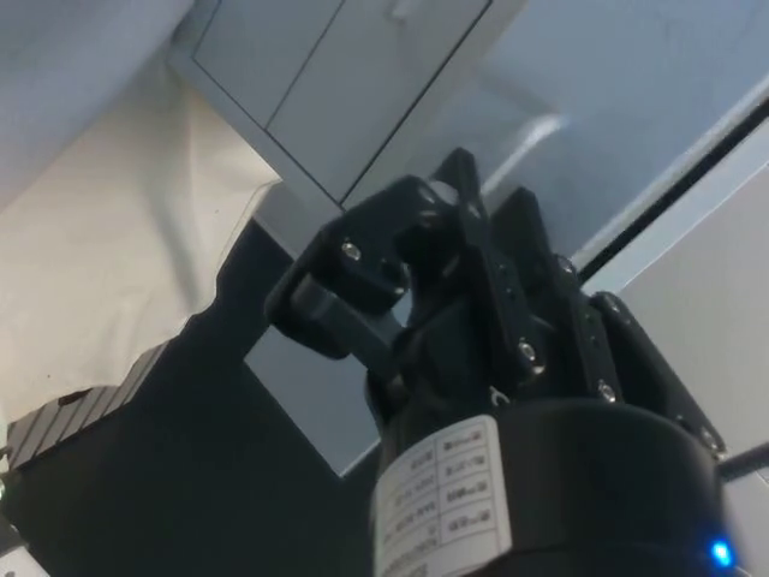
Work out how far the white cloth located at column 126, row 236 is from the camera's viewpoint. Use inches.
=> 27.7 in
